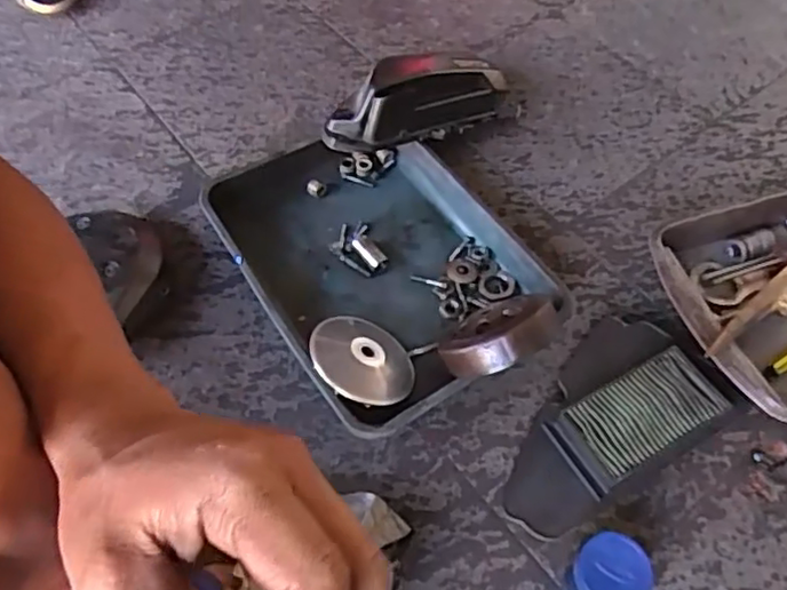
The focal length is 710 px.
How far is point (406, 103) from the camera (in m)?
0.824
